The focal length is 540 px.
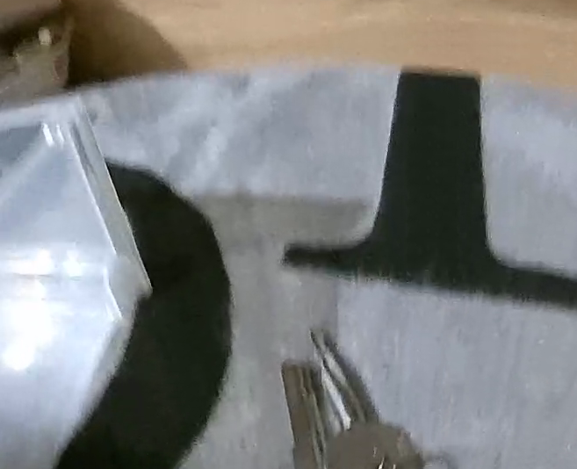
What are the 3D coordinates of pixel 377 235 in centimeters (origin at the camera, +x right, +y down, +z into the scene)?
(3.2, 0.0, 19.6)

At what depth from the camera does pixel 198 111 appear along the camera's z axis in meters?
0.27

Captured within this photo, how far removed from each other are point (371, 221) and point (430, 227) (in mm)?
22

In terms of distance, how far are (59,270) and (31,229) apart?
1.9 cm

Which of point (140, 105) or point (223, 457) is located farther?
point (140, 105)

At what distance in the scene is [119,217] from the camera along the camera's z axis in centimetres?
17.2

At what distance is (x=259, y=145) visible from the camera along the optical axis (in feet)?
0.80

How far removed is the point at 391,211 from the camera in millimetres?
205

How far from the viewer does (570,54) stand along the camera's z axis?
10.89 inches

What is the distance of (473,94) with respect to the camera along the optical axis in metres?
0.25

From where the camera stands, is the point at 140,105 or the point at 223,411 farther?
the point at 140,105

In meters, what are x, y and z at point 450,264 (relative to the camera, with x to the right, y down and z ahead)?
(0.055, 0.009, 0.182)

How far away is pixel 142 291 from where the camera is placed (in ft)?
0.61

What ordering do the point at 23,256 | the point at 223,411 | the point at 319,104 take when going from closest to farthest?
the point at 223,411
the point at 23,256
the point at 319,104

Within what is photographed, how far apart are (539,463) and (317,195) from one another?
0.426ft

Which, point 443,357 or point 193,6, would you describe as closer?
point 443,357

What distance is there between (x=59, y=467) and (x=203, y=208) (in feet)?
0.38

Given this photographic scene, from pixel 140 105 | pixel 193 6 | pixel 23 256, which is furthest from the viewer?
pixel 193 6

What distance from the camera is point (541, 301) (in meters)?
0.17

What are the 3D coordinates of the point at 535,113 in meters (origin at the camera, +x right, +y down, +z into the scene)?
(0.113, -0.062, 0.235)

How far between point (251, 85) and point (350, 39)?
0.239 feet

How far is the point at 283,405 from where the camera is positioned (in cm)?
15.0

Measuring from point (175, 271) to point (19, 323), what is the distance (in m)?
0.06
